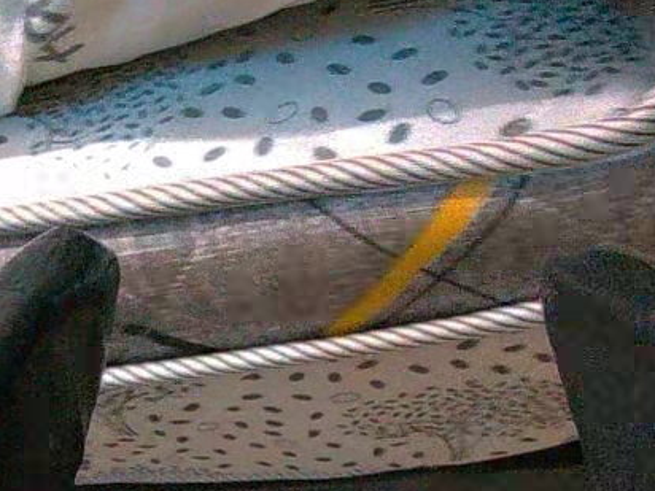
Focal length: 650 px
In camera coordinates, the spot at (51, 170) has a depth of 22.3 centimeters.
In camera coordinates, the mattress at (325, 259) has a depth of 20.7 centimeters.
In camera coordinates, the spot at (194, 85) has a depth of 23.8 centimeters.
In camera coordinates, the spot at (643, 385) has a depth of 7.8 centimeters.
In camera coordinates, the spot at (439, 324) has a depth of 22.3 centimeters.
